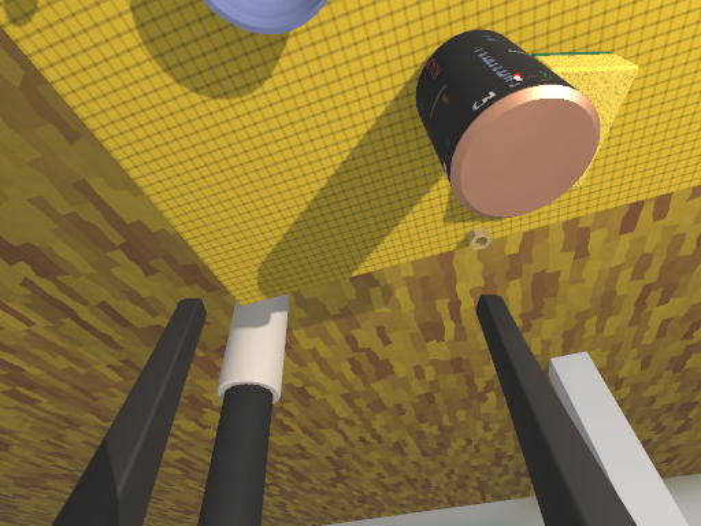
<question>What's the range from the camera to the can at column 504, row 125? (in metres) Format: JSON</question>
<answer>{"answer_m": 0.17}</answer>
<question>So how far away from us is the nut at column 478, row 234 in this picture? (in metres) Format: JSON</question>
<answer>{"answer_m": 0.35}</answer>
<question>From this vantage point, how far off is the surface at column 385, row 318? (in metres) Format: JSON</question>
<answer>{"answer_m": 1.52}</answer>
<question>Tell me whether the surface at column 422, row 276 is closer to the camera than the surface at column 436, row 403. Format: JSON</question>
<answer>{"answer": true}</answer>
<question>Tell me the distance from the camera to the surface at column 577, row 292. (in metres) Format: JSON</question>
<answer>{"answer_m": 1.46}</answer>
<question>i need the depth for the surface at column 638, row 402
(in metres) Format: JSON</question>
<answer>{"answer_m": 2.23}</answer>
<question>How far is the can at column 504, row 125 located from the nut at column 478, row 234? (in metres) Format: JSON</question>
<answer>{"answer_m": 0.19}</answer>
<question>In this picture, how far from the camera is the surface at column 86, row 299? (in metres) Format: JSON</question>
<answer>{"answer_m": 1.34}</answer>
